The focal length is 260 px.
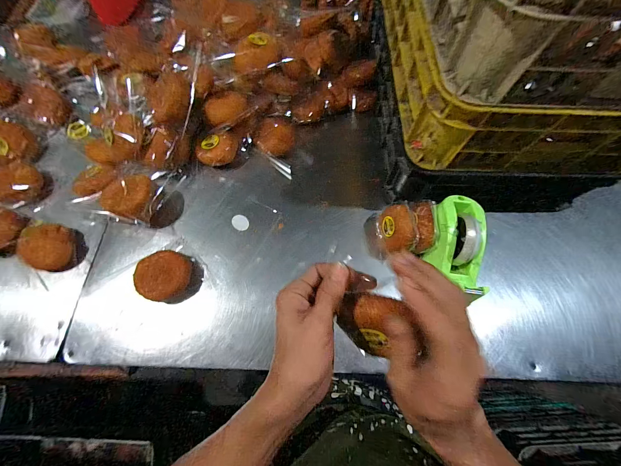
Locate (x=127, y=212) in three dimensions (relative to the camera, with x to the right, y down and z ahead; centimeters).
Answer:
(-35.2, -4.0, 50.7)

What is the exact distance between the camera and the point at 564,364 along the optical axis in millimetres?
460

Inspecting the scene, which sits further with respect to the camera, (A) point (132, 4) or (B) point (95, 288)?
(A) point (132, 4)

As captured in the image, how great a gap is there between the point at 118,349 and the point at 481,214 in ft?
2.210

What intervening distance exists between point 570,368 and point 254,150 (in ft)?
2.387

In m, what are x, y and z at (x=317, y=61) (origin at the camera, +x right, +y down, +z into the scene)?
(0.015, -0.411, 0.632)

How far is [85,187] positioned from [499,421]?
3.926 ft

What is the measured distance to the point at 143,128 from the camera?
1.678ft

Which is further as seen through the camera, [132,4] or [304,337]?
[132,4]

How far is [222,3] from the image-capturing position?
689 millimetres

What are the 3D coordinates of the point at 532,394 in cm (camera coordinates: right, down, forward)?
(65.4, 47.4, 77.8)

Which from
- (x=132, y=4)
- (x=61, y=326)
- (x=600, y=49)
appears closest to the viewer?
(x=600, y=49)

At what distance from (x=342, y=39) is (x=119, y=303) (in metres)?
0.746

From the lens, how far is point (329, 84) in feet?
2.109

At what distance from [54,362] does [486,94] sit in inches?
30.73

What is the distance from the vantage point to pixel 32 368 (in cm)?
46.0

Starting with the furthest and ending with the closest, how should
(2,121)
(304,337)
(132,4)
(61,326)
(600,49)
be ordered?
1. (132,4)
2. (2,121)
3. (61,326)
4. (600,49)
5. (304,337)

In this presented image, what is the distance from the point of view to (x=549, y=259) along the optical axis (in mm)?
530

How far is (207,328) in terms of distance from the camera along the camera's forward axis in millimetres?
481

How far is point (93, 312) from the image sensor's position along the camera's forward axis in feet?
1.585

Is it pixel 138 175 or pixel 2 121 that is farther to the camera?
pixel 2 121

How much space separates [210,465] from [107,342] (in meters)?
0.369

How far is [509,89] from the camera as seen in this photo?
0.303m
